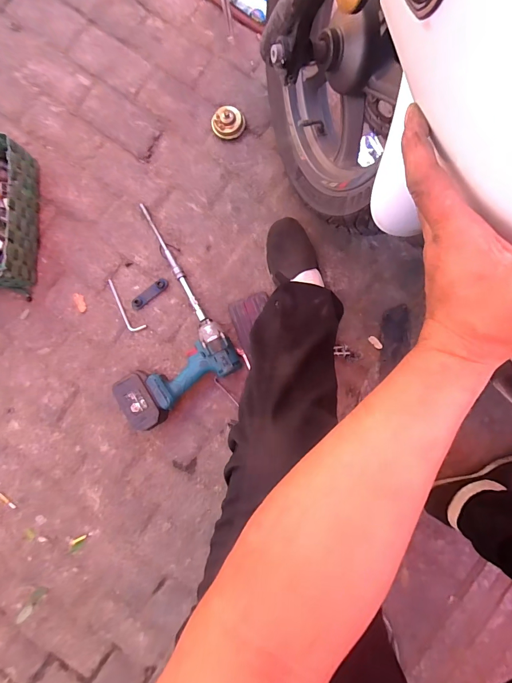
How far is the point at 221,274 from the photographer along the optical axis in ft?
2.569

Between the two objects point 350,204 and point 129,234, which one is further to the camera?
point 129,234

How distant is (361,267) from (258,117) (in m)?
0.427

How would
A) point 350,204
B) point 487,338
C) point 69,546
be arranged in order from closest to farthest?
point 487,338, point 350,204, point 69,546

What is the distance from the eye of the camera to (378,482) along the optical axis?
22.0 centimetres

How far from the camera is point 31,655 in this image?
0.774m

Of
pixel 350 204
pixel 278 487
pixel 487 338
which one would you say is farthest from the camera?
pixel 350 204

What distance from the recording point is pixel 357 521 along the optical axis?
216 mm

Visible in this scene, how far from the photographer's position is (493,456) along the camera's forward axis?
0.729m

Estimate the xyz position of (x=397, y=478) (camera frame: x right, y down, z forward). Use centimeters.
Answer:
(9.2, 8.9, 21.9)

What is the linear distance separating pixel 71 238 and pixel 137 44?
490 millimetres

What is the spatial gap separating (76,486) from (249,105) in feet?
3.181

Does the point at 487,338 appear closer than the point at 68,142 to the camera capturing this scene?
Yes

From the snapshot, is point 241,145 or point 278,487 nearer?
point 278,487

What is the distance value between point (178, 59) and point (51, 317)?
2.247 feet

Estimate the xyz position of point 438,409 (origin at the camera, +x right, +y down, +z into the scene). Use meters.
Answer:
(0.121, 0.045, 0.222)

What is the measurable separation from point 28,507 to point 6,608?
24.2cm

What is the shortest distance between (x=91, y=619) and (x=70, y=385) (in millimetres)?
532

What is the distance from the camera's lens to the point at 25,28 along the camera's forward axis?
85.2cm

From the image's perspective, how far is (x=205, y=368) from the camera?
0.734 m

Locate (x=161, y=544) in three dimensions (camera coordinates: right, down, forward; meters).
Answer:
(-0.213, 0.459, 0.762)

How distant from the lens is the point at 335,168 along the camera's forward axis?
23.95 inches

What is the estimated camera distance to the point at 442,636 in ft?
2.325
